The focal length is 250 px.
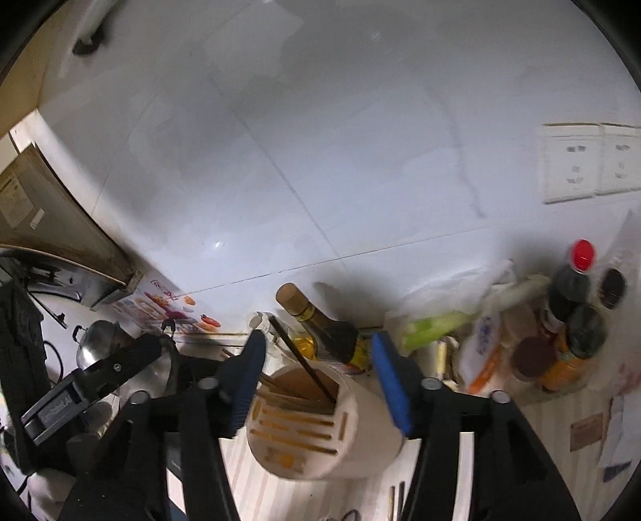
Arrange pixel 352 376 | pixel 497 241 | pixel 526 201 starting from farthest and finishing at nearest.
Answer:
1. pixel 352 376
2. pixel 497 241
3. pixel 526 201

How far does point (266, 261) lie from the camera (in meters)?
0.380

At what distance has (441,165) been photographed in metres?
0.215

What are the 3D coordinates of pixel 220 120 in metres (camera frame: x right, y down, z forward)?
(-0.107, -0.165, 0.218)

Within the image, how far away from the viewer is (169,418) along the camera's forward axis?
67 millimetres

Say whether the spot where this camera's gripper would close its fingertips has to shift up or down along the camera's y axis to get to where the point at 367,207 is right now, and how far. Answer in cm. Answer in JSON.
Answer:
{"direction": "up", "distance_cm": 11.0}

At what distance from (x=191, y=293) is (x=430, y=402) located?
21.78 inches

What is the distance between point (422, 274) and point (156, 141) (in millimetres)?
414

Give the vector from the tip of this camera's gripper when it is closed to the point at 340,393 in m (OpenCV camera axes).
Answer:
(0.022, 0.093, 0.111)

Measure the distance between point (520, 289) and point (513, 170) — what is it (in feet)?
0.597

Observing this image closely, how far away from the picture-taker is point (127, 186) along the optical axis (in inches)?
11.85

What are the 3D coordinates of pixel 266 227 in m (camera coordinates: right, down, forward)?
(-0.072, -0.059, 0.328)

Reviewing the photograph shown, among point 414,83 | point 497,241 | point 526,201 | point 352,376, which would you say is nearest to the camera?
point 414,83

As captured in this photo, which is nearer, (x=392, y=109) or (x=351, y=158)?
(x=392, y=109)

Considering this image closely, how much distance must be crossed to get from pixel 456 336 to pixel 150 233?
20.73 inches

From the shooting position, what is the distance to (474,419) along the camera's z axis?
0.061m

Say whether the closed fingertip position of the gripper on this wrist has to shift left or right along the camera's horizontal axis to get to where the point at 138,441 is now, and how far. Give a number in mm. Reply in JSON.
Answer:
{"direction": "left", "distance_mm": 60}

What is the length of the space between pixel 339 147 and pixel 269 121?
7.7 centimetres

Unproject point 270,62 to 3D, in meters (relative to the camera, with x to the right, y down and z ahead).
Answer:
(-0.045, -0.194, 0.166)

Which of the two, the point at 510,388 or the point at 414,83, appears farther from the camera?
the point at 510,388

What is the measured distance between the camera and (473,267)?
0.299 m

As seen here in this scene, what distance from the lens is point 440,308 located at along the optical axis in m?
0.322

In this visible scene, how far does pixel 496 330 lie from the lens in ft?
0.865

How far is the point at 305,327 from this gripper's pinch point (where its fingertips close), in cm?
24.1

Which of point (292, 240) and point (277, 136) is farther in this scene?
point (292, 240)

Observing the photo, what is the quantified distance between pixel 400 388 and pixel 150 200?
16.42 inches

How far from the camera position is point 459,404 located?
0.066 meters
